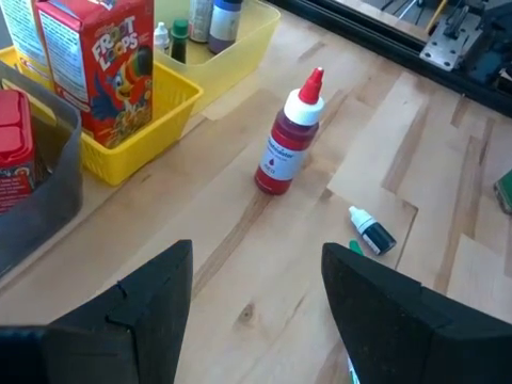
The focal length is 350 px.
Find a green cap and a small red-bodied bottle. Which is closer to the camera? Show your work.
Green cap: at (179, 27), depth ≈ 35.0 cm
Small red-bodied bottle: at (296, 124), depth ≈ 25.7 cm
Compare the depths: 25.7 < 35.0
Closer to the camera: small red-bodied bottle
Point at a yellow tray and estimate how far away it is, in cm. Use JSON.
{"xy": [113, 163], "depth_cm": 25.6}
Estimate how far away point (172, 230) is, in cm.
27.7
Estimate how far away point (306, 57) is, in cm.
48.9
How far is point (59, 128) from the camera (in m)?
0.241
